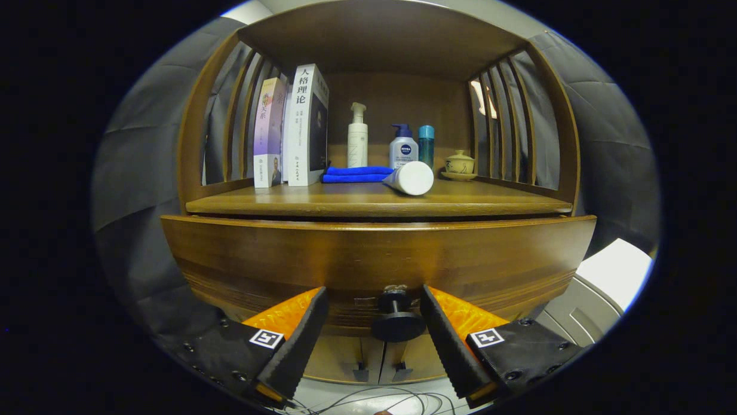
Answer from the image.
The z-distance from the camera to the lidded teacup at column 459, row 165 is 16 inches.
Comparing the spot at column 478, row 120 and the folded blue cloth at column 356, row 171, the smaller distance from the camera belongs to the folded blue cloth at column 356, row 171.
The distance from the camera to the spot at column 369, row 118 exceeds that to the spot at column 282, row 179 by 4 inches.
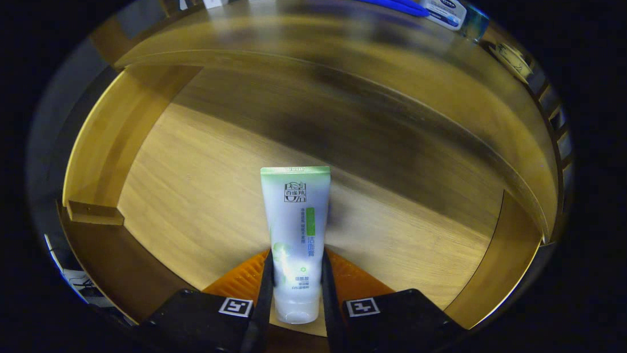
The z-distance from the camera to the spot at column 299, row 139 is 6 inches.
Comparing the spot at column 214, row 195 and the tube at column 294, row 234, the smaller distance from the camera belongs to the tube at column 294, row 234.
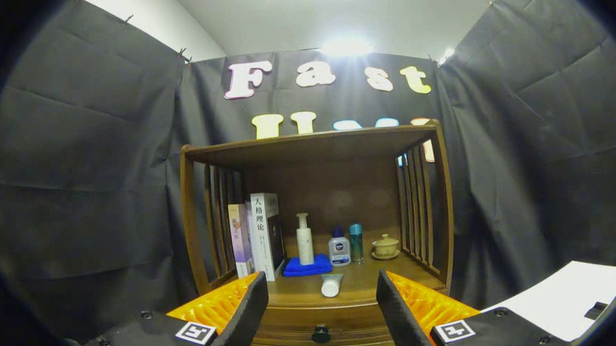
The z-distance from the camera to the wooden cabinet at column 321, row 215 is 30 inches.
Comparing the dark round knob at column 321, row 335 and the spot at column 387, row 219, the smaller distance from the camera belongs to the dark round knob at column 321, row 335.
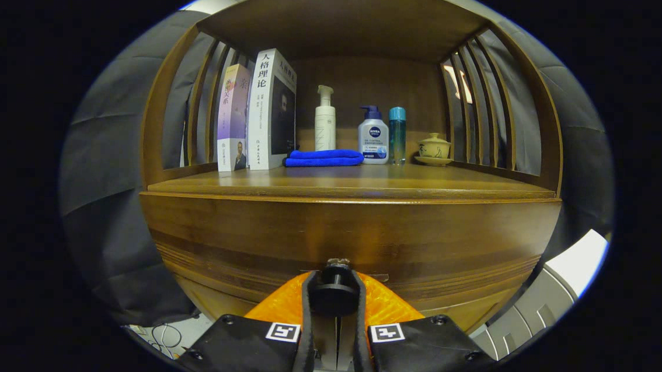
The z-distance from the camera to the spot at column 330, row 309 is 4 inches.
Comparing the spot at column 381, row 69 and the drawer knob at column 334, row 293, the smaller distance from the camera belongs to the drawer knob at column 334, row 293.
